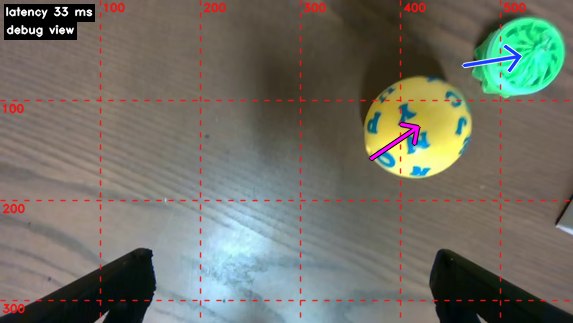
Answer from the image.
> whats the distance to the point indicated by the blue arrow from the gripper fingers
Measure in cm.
about 22.1 centimeters
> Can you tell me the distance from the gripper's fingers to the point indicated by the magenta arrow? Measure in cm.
about 11.7 centimeters
